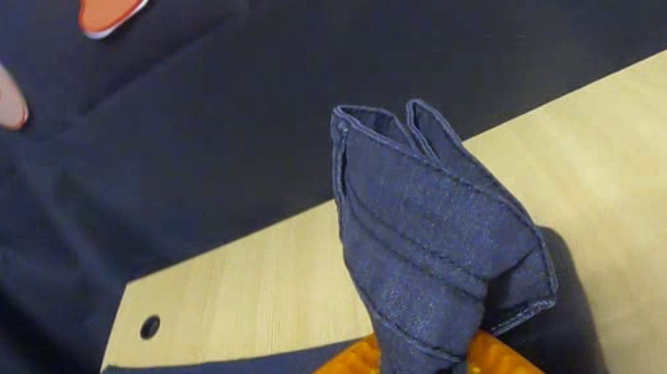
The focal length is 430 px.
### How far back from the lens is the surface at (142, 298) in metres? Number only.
0.753

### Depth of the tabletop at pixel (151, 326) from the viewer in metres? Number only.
0.659

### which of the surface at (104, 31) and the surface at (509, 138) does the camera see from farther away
surface at (509, 138)

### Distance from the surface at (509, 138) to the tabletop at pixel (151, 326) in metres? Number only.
0.684

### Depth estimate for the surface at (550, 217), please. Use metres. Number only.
0.382

